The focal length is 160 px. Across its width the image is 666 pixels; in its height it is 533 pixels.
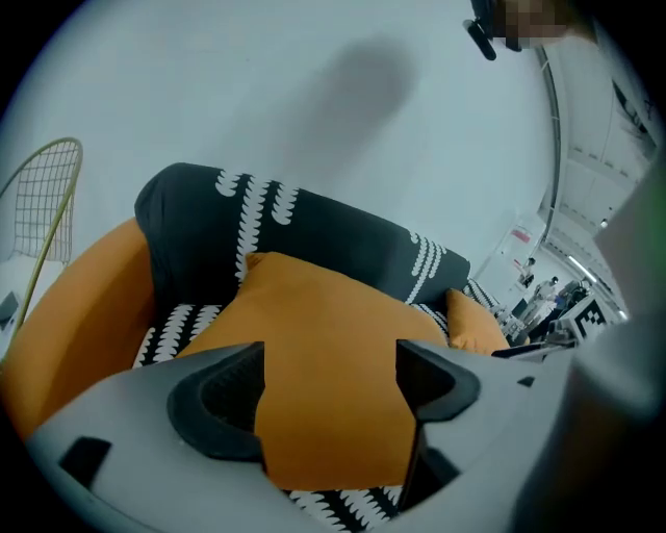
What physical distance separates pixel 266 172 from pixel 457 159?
68.8 cm

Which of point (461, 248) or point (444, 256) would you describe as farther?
point (461, 248)

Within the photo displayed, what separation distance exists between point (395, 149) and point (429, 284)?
22.97 inches

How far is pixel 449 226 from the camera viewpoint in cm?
64.8

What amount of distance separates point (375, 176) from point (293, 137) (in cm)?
24.7

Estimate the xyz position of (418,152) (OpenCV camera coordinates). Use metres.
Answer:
(0.275, -0.360, 0.407)

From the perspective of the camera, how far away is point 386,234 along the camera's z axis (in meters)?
0.478

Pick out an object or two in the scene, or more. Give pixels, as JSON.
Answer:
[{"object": "large cushion", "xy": [323, 323]}]

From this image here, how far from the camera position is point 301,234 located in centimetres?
36.5

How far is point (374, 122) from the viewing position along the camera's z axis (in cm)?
32.7

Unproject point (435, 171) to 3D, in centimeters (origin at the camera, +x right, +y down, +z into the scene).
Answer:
(36.9, -33.7, 46.2)

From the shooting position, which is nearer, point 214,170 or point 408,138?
point 214,170

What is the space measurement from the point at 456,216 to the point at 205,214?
3.084 feet

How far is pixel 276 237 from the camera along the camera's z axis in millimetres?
342

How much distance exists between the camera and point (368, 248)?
46.0cm

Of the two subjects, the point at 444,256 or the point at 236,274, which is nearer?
the point at 236,274

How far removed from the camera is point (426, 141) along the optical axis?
1.272 ft

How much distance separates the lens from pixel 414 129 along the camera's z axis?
359mm
